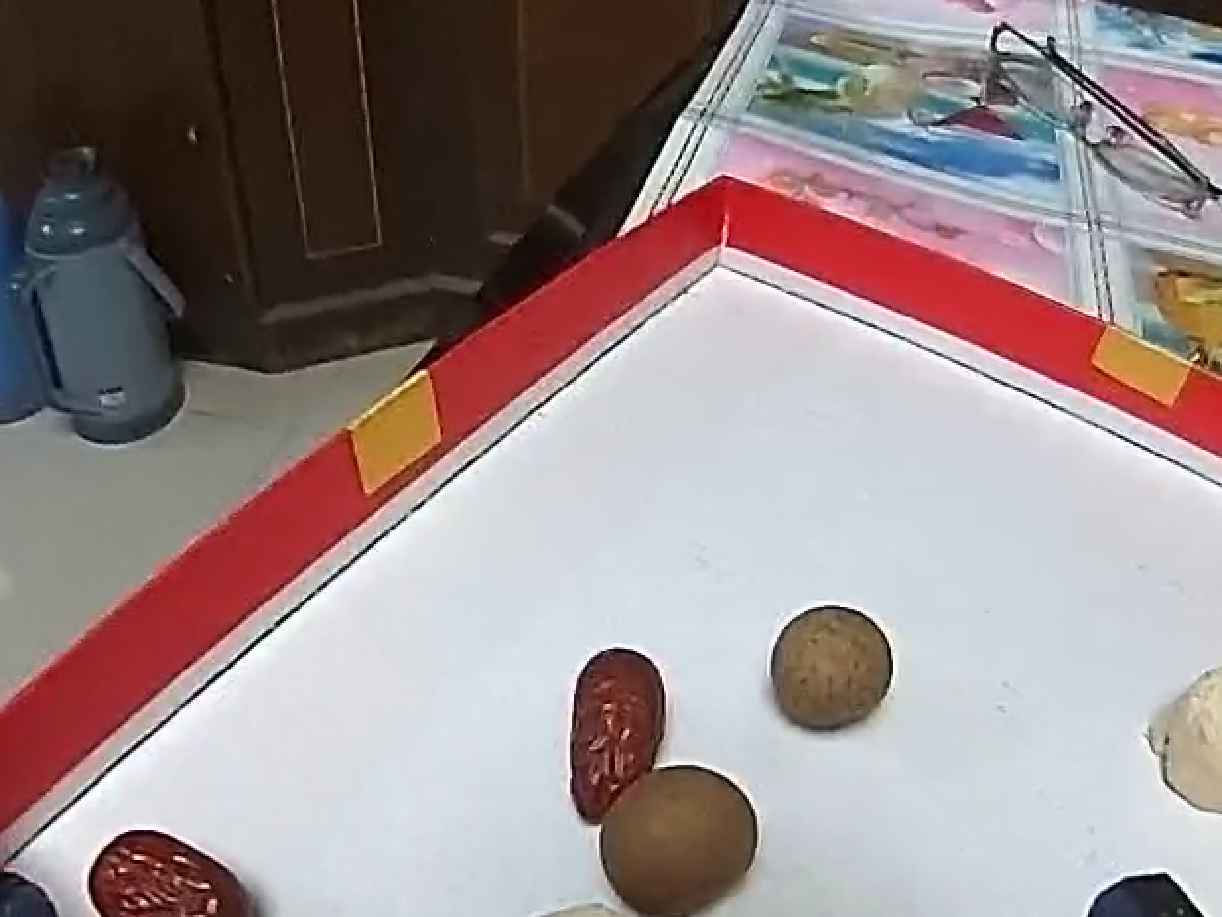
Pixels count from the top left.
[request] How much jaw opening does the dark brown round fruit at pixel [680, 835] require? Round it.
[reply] 1 inch
